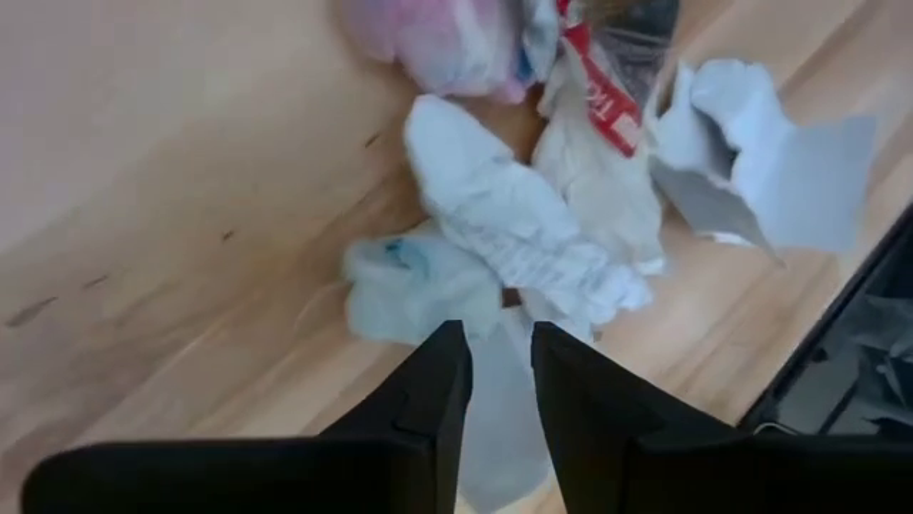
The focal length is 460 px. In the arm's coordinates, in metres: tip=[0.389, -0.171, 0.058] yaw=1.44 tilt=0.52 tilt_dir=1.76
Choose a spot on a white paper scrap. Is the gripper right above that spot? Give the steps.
White paper scrap: at (508, 234)
Where the gripper would land: (471, 326)
Offset right in the image ≈ 0.013 m
Offset up in the image ≈ 0.024 m
Image right, in the arm's axes = (cos(yaw), sin(yaw)) = (cos(1.44), sin(1.44)) = (0.130, 0.991)
Image up, in the arm's axes = (-sin(yaw), cos(yaw)) = (-0.991, 0.130)
Move = offset right × image right + offset up × image up = 0.013 × (0.130, 0.991) + 0.024 × (-0.991, 0.130) = (-0.022, 0.016) m
Goal = tip + move = (0.389, -0.171) + (-0.022, 0.016) = (0.367, -0.155) m
Distance to move = √((-0.022)² + 0.016²) = 0.027 m
Lined up (within 0.02 m)? 0.027 ≥ 0.02, so no
